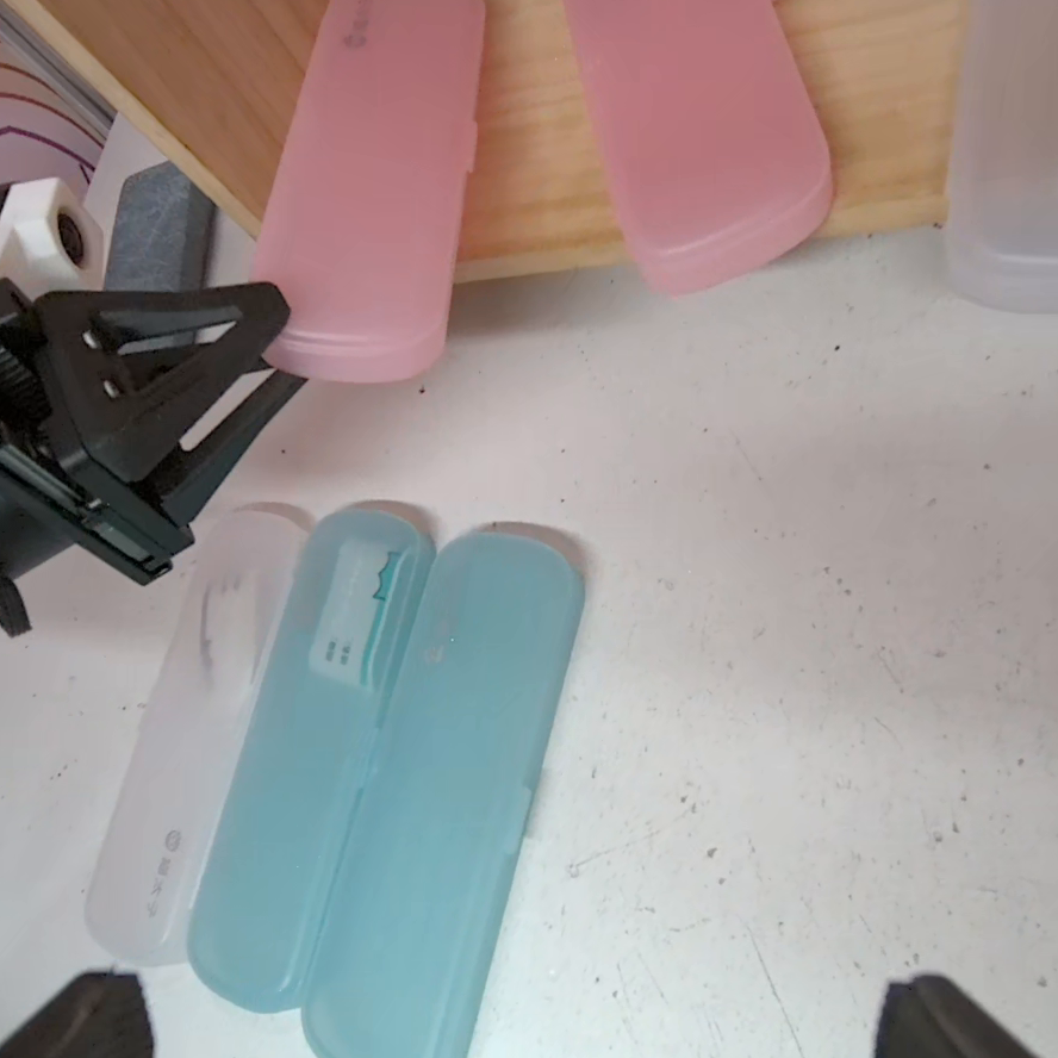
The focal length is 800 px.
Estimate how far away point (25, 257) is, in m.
0.31
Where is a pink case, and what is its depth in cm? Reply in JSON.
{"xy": [361, 228], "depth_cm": 31.9}
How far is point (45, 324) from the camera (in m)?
0.27
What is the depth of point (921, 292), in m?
0.33
